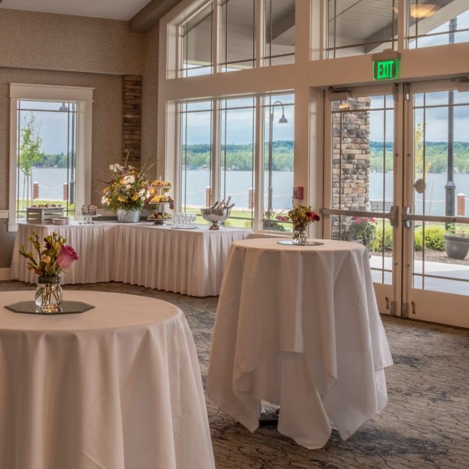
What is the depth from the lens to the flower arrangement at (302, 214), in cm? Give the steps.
Edge pixels: (287, 216), (319, 216)
True span parallel to the image plane ~ 19.8 cm
Span in the image = 319 - 287 = 32 px
Focal length ~ 750 px
Depth = focal length * true span / span in the image = 750 * 19.8 / 32 = 464.1 cm
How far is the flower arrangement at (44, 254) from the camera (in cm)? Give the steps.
Edge pixels: (19, 253), (77, 253)
True span parallel to the image plane ~ 22.2 cm
Span in the image = 77 - 19 = 58 px
Depth = focal length * true span / span in the image = 750 * 22.2 / 58 = 287.1 cm
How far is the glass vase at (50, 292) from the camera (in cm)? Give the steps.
Edge pixels: (48, 276), (48, 313)
True span parallel to the image plane ~ 14.2 cm
Span in the image = 313 - 276 = 37 px
Depth = focal length * true span / span in the image = 750 * 14.2 / 37 = 287.8 cm
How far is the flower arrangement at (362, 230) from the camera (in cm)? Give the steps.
Edge pixels: (367, 217), (367, 248)
True span parallel to the image plane ~ 32.8 cm
Span in the image = 248 - 217 = 31 px
Depth = focal length * true span / span in the image = 750 * 32.8 / 31 = 793.5 cm
